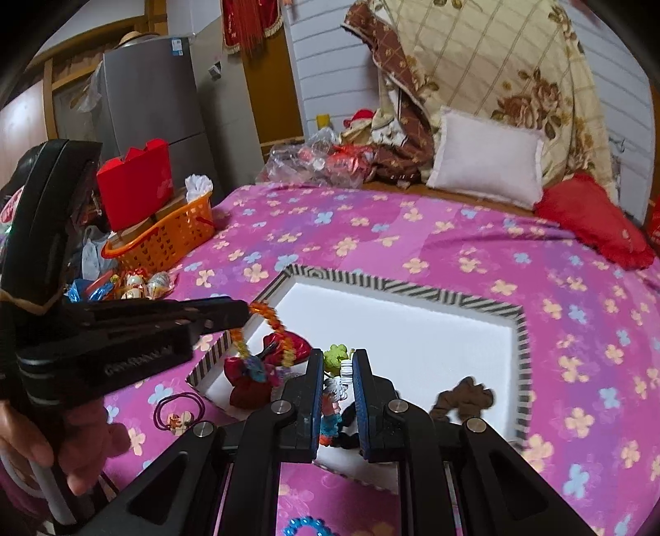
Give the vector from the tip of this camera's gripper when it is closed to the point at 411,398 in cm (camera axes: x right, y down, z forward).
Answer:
(7.8, 6.8, 9.9)

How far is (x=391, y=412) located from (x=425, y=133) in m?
0.982

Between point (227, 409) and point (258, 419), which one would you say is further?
point (227, 409)

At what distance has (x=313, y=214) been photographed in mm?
596

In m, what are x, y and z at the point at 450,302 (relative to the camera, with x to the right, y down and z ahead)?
(0.145, 0.011, 0.289)

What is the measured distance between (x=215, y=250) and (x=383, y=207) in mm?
418

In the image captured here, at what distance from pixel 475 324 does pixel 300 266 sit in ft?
0.835

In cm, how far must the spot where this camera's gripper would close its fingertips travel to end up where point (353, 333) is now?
17.7

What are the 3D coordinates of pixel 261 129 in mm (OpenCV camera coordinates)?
(-411, -956, 1221)

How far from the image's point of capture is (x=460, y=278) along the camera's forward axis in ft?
1.169

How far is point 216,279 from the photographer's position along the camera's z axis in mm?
441

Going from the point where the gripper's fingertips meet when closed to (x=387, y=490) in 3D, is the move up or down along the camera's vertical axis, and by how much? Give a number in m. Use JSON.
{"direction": "down", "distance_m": 0.113}

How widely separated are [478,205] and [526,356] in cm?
60.5

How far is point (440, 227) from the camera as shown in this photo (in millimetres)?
468

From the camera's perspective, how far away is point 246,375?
0.256 meters

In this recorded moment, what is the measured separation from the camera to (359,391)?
9.1 centimetres

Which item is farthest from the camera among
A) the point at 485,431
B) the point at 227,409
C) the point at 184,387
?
the point at 184,387

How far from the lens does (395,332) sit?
11.63 inches

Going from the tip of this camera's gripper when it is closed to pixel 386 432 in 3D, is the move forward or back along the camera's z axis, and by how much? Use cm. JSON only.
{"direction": "back", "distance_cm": 6.1}

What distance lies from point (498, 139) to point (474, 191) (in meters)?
0.246

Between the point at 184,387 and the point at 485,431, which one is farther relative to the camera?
the point at 184,387

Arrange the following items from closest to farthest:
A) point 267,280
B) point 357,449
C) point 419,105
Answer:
point 357,449 < point 267,280 < point 419,105

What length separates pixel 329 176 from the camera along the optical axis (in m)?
0.856

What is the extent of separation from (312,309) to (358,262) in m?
0.121

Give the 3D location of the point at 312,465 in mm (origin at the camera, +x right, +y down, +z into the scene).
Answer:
(-18, 155, 192)

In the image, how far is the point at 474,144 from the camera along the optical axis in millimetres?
673
